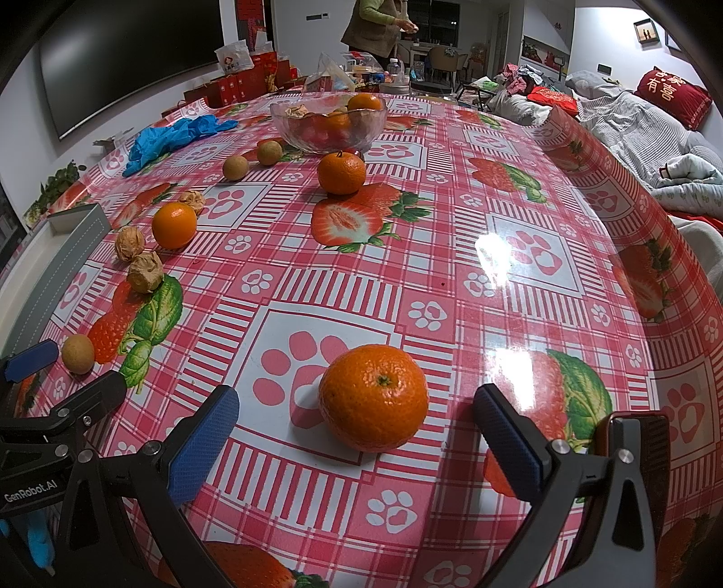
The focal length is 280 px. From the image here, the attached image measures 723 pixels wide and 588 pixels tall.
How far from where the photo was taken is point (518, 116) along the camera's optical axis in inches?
53.74

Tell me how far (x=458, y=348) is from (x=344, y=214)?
4.77 inches

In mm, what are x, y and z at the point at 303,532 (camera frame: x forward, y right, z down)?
(80, -20, 86)

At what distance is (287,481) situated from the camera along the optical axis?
0.304 ft

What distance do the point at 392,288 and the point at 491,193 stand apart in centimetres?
15.3

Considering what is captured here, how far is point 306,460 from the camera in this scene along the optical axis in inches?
3.87

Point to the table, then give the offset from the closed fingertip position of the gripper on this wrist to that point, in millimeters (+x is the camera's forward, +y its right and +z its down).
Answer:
(533, 253), offset (39, 129, -76)

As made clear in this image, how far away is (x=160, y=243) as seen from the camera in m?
0.161

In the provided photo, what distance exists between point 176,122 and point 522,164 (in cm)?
55.1

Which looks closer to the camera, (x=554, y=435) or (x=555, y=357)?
(x=554, y=435)

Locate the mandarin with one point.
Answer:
(374,398)

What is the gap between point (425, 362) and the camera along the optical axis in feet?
0.407

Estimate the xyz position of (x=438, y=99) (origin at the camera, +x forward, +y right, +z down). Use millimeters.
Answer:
(507, 202, -504)

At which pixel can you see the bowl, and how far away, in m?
[328, 122], 0.216 m

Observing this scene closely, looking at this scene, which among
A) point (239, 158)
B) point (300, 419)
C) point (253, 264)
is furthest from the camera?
point (239, 158)

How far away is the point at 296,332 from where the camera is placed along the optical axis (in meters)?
0.134

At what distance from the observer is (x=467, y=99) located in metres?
1.604

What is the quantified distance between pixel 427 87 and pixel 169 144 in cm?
61.3

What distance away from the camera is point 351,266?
15.9 centimetres

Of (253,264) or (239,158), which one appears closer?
(253,264)
